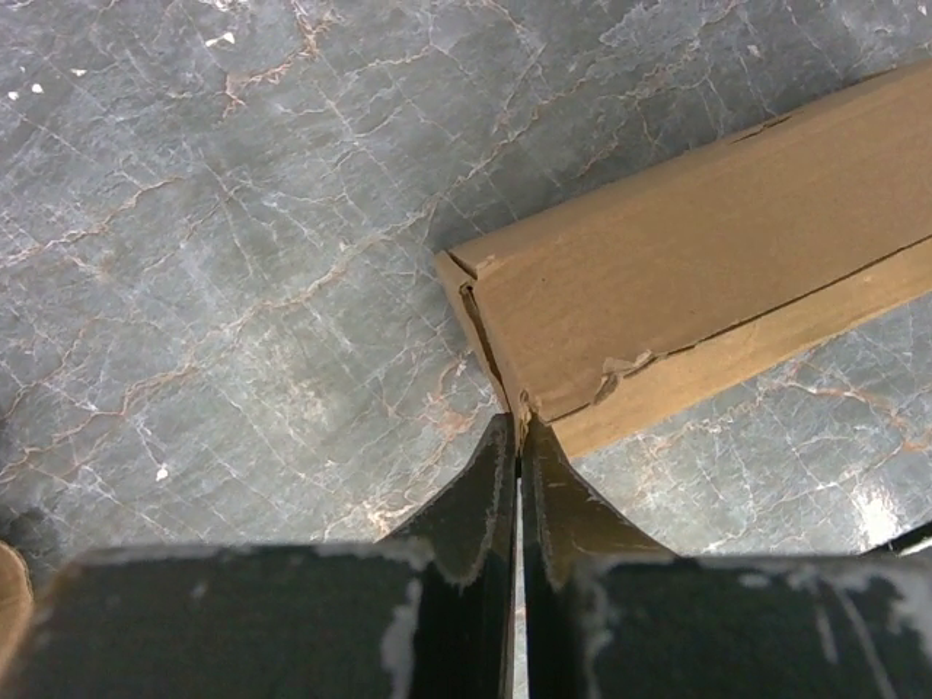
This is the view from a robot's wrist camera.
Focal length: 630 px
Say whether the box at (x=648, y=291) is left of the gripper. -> no
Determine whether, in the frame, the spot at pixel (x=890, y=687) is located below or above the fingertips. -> The spot at pixel (x=890, y=687) appears below the fingertips in the frame.
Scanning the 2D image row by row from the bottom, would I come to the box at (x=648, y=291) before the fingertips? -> No.
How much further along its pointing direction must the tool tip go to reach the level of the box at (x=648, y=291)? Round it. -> Estimated 0.02 meters.
